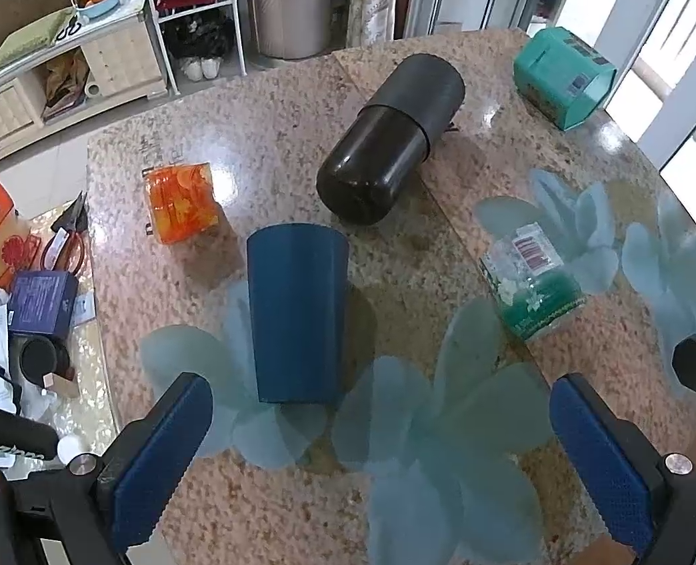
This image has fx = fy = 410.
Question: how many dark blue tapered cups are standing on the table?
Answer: just one

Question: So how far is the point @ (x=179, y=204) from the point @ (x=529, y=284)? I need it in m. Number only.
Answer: 0.272

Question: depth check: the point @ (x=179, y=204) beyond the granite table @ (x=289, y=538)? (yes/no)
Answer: yes

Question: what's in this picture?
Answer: a robot gripper is reaching over a speckled stone table with a blue cup, a dark bottle-like object and a few small containers on it.

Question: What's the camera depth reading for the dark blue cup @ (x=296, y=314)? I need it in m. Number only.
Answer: 0.260

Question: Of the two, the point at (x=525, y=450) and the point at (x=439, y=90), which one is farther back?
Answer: point at (x=439, y=90)

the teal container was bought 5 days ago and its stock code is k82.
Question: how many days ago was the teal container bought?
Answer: 5 days ago

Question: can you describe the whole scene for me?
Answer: a shiny speckled table decorated with pale blue flower shapes fills most of the view, with several colourful containers spread across it. two gripper fingers with blue pads poke in from the bottom corners. off to the left there's a cluttered surface with scissors and a low cabinet behind it.

